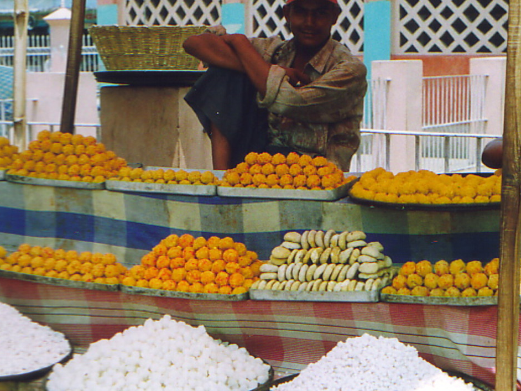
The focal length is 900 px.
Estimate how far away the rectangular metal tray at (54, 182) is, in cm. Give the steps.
Endpoints: (5, 178), (104, 186)
Real size ≈ 38.1 cm
Apparent size = √((104 − 5)² + (186 − 178)²) = 99 px
Distance from the camera = focal length × real size ÷ apparent size = 900 × 38.1 ÷ 99 = 346.4 cm
